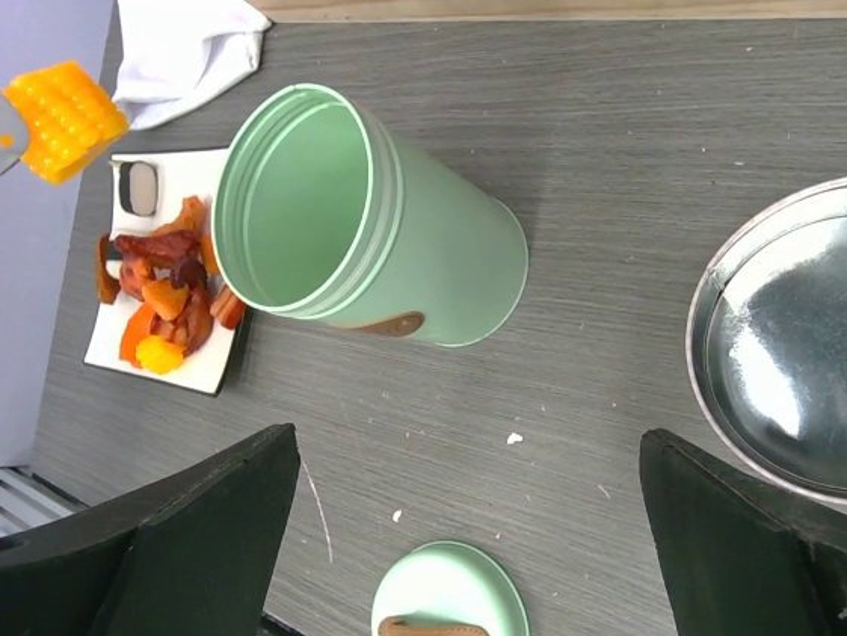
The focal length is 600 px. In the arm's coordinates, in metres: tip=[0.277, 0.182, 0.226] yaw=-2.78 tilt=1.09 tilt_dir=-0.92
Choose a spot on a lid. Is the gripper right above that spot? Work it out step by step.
Lid: pixel (450, 630)
Where the gripper would land: (655, 446)
Offset right in the picture ≈ -0.121 m
Offset up in the picture ≈ -0.109 m
Picture right, in the arm's axes = (cos(yaw), sin(yaw)) = (cos(-2.78), sin(-2.78)) = (-0.935, -0.354)
Picture up, in the arm's axes = (-sin(yaw), cos(yaw)) = (0.354, -0.935)
Move = offset right · picture right + offset up · picture up = -0.121 · (-0.935, -0.354) + (-0.109) · (0.354, -0.935) = (0.075, 0.145) m
New position = tip + move = (0.277, 0.182) + (0.075, 0.145) = (0.352, 0.327) m
Length of the move = √(0.075² + 0.145²) = 0.163 m
Lined up (within 0.02 m)? 0.163 ≥ 0.02, so no
